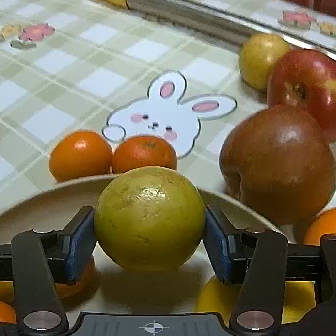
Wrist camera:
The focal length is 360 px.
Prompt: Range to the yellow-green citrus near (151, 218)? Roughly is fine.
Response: 12 centimetres

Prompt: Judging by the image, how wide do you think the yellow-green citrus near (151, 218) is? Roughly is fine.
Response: 4 centimetres

